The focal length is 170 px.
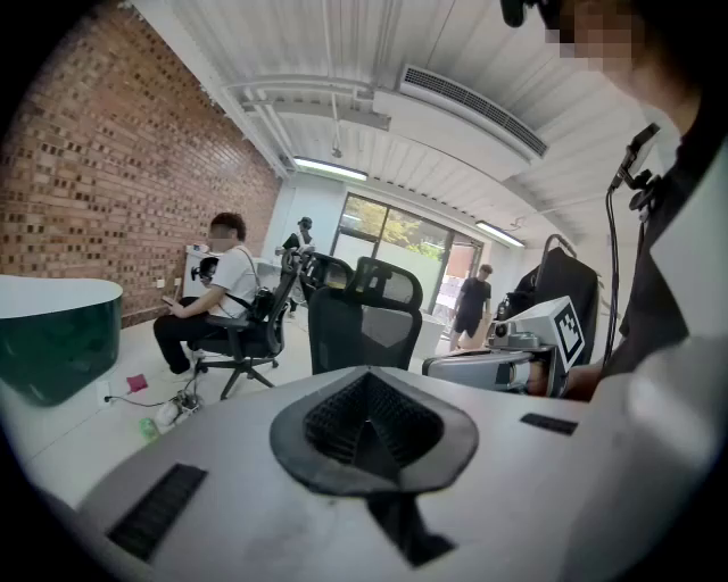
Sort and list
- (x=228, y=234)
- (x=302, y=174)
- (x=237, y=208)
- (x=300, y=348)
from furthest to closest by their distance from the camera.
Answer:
(x=302, y=174) → (x=237, y=208) → (x=300, y=348) → (x=228, y=234)

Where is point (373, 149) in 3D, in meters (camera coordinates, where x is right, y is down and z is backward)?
(0.095, -1.989, -2.166)

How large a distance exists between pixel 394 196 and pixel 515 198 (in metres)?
2.134

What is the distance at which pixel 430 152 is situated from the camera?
1861 millimetres

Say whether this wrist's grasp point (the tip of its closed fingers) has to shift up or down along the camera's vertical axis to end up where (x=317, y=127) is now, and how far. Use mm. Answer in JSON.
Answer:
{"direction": "up", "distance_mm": 2253}

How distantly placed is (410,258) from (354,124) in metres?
2.515

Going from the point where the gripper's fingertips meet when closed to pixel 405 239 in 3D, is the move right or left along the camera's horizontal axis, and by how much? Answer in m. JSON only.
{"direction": "right", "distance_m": 0.771}

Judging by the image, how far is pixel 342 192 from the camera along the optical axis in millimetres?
3236

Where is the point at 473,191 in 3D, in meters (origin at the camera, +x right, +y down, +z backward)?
(1.741, -1.513, -2.357)

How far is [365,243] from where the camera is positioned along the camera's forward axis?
3381 millimetres

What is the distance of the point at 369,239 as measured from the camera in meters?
3.370

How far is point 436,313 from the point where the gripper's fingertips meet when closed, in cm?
378.7

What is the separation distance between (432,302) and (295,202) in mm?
3544

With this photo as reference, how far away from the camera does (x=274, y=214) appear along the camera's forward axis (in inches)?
123.08

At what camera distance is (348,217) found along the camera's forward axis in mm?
3321

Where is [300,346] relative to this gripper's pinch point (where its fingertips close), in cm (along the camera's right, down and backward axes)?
(-83.0, 72.2, -187.7)

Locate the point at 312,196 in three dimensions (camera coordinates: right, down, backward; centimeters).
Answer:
(-111.2, -178.1, -318.2)

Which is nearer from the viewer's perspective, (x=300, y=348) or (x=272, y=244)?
(x=300, y=348)

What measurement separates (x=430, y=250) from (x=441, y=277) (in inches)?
24.83

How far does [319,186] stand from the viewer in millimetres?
3177

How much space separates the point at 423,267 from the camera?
3480 mm

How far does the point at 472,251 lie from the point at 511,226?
989 mm

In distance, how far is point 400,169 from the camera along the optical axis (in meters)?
2.495

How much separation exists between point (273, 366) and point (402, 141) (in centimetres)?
294.1

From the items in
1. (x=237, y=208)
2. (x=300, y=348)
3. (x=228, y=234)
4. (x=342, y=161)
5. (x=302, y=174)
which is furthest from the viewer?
(x=302, y=174)

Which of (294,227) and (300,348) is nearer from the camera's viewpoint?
(300,348)
